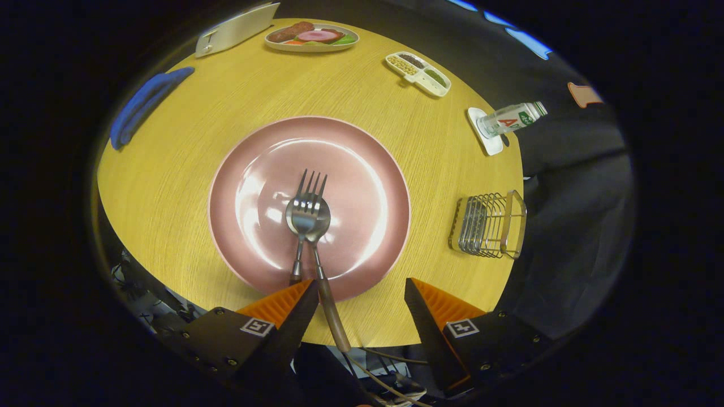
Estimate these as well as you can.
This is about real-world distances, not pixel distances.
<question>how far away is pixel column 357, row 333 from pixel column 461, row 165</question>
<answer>348 mm</answer>
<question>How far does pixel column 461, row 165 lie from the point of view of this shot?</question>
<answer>299 mm</answer>
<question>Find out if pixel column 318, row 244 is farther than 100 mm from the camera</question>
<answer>Yep</answer>
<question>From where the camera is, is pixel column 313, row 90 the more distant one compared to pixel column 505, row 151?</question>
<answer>Nope</answer>
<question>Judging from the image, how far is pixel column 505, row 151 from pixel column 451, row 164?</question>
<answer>355 mm</answer>
